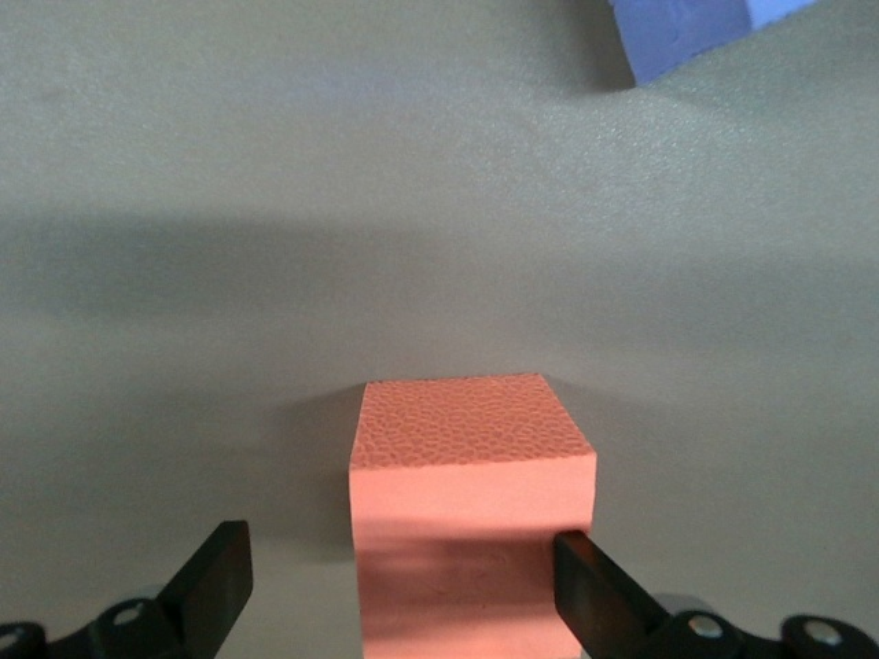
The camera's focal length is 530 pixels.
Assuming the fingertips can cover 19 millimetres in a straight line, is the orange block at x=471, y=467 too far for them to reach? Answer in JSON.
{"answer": true}

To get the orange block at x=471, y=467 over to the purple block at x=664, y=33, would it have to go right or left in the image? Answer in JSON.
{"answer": "right"}

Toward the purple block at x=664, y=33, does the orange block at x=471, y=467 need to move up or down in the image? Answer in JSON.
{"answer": "up"}

